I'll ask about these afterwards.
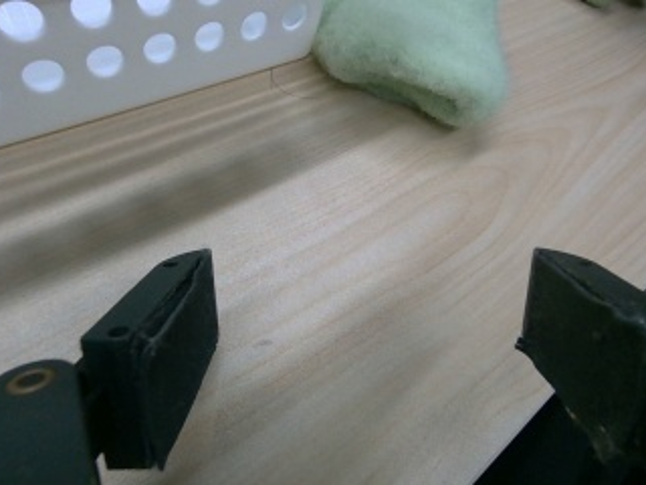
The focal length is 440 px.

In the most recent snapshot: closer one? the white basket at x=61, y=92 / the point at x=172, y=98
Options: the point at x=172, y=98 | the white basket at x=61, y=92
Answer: the white basket at x=61, y=92
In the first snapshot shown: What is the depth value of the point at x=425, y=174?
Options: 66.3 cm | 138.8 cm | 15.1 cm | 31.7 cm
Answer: 15.1 cm
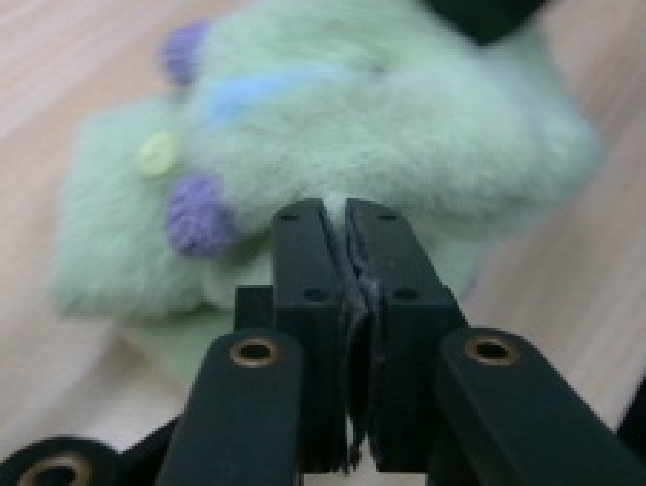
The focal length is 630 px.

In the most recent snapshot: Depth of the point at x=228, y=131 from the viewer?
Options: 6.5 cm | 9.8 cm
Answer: 9.8 cm
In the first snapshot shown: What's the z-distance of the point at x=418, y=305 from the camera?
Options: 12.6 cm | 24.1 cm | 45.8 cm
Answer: 12.6 cm
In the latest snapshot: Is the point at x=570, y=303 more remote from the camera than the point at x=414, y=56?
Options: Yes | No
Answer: Yes
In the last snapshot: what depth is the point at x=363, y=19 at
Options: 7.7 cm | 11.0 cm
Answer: 11.0 cm
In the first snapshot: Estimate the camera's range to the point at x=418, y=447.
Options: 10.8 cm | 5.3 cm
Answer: 10.8 cm
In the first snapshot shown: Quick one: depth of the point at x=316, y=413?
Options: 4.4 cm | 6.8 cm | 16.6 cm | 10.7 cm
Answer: 10.7 cm
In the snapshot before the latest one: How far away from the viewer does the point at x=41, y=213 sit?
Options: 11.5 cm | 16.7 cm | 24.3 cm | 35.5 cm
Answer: 11.5 cm
